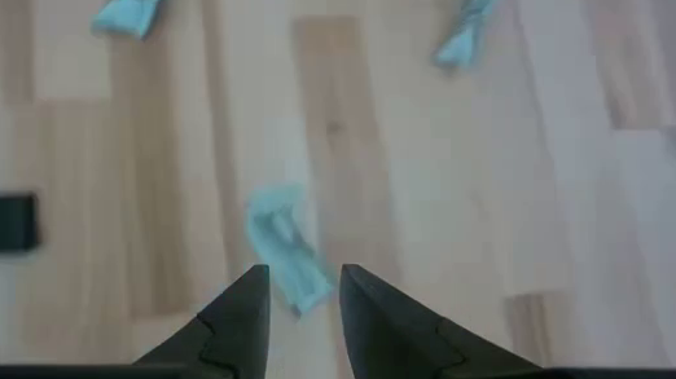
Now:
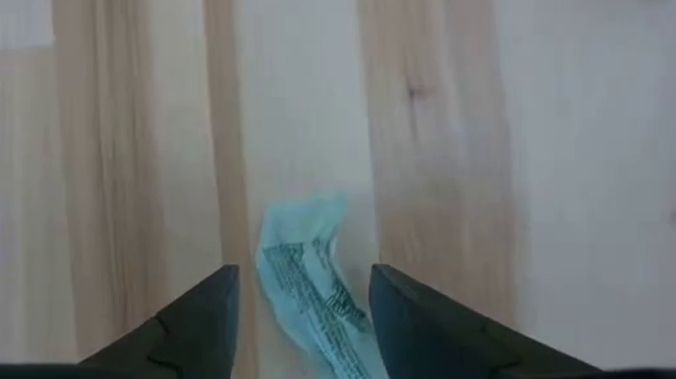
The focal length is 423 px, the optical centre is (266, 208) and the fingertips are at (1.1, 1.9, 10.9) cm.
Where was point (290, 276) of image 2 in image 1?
[268, 231]
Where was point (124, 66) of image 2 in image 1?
[158, 110]
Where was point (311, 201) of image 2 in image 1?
[276, 187]
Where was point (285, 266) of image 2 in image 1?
[265, 226]
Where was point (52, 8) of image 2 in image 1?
[111, 74]
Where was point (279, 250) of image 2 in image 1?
[260, 217]
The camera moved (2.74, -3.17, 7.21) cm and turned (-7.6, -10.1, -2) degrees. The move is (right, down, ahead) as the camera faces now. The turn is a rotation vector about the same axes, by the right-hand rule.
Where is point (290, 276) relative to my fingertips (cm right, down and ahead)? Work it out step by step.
Same point in image 1: (268, 231)
Lens distortion: small
With the camera's turn undone = (268, 231) rotated by (7.6, 10.1, 2) degrees = (344, 176)
Shift in y = 176 − 276 = -100 px
Pixels from centre = 176 − 208 = -32 px
Depth = (focal length × move down − pixels from centre × move ahead) / shift = (423 × (-3.17) − (-32) × 7.21) / (-100) = (-1340.91 − (-230.72)) / (-100) = -1110.19 / (-100) = 11.1 cm
Right of the camera = (x − centre x) × depth / focal length = (290 − 266) × 11.1 / 423 = 0.6 cm
Down from the camera = (y − centre y) × depth / focal length = (276 − 208) × 11.1 / 423 = 1.8 cm
From the fingertips = (right, down, depth) − fingertips = (0.6, 1.8, 11.1) − (1.1, 1.9, 10.9) = (-0.5, -0.1, 0.2) cm
Would closing now pinch that exact spot? yes
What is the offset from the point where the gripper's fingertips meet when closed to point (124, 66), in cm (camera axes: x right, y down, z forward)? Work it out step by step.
Same point in image 1: (158, 110)
Lens distortion: small
With the camera's turn undone = (158, 110) rotated by (7.6, 10.1, 2) degrees = (237, 50)
Shift in x = 237 − 124 = 113 px
Pixels from centre = 237 − 266 = -29 px
Depth = (focal length × move right − pixels from centre × move ahead) / shift = (423 × 2.74 − (-29) × 7.21) / 113 = (1159.02 − (-209.09)) / 113 = 1368.11 / 113 = 12.1 cm
Right of the camera = (x − centre x) × depth / focal length = (124 − 266) × 12.1 / 423 = -4.1 cm
Down from the camera = (y − centre y) × depth / focal length = (66 − 208) × 12.1 / 423 = -4.1 cm
From the fingertips = (right, down, depth) − fingertips = (-4.1, -4.1, 12.1) − (1.1, 1.9, 10.9) = (-5.2, -6.0, 1.2) cm
Would closing now pinch that exact spot? no
